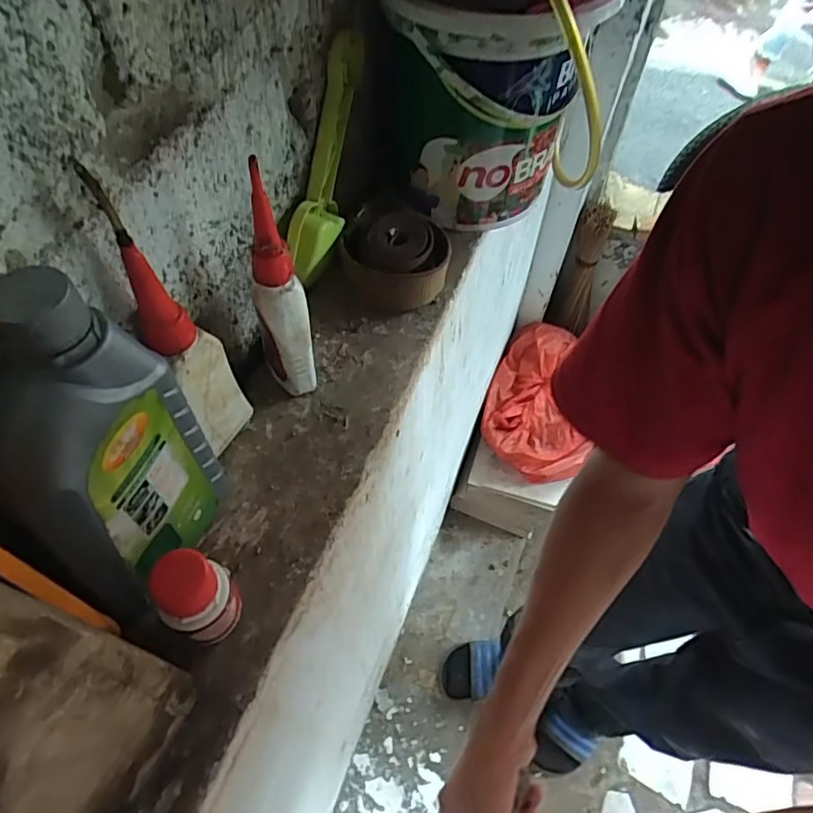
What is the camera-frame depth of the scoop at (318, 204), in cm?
49.4
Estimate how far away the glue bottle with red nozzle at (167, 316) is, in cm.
35.2
